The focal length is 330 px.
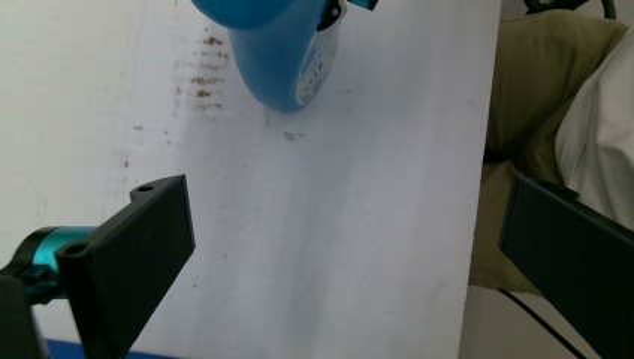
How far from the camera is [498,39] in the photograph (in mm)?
403

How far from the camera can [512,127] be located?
422 mm

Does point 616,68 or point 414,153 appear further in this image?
point 616,68

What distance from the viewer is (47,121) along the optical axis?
0.269 metres

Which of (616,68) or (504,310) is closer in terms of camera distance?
(616,68)

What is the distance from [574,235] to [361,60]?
23.1 cm

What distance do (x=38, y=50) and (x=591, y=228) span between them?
1.233 feet

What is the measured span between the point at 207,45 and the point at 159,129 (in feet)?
0.266

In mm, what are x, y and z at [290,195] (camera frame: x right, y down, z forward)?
(-22, 13, 268)

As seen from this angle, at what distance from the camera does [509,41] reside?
39.8cm

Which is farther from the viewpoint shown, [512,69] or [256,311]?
[512,69]

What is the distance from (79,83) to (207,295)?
207 mm

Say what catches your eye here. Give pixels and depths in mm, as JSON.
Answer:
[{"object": "bottle", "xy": [280, 53], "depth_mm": 165}]

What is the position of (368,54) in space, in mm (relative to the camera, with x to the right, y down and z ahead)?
(43, -105, 274)

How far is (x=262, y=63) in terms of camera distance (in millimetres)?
174

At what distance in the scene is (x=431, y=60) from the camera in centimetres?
27.4

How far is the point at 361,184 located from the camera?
0.269 m

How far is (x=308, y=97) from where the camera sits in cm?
25.3
